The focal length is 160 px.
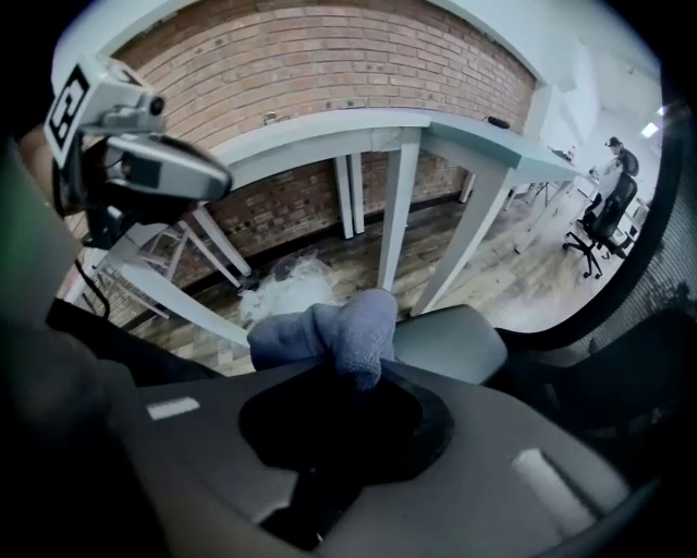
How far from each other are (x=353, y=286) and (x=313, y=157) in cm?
71.8

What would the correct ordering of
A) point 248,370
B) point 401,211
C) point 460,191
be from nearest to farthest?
point 401,211
point 248,370
point 460,191

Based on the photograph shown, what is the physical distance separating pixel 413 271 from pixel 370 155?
2.356ft

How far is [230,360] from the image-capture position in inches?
28.24

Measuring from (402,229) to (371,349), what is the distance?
48.8 cm

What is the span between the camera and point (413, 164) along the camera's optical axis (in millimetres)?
332

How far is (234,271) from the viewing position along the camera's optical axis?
1.004 metres

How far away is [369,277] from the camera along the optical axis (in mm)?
946

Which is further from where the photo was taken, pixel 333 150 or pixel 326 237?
pixel 326 237

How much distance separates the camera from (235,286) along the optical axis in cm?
99.1

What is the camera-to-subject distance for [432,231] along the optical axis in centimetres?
111.2

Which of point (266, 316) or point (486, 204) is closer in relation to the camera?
point (486, 204)

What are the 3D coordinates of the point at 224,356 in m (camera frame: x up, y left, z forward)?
(-0.427, 0.686, 0.728)

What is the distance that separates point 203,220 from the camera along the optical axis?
2.089 ft

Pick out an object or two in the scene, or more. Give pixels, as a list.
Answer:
- blue cloth (328, 332)
- brick wall (328, 67)

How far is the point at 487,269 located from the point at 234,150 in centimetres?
129.2

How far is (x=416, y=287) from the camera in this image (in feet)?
2.892

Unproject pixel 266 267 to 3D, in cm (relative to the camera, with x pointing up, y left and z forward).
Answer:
(7.8, 56.0, 103.4)
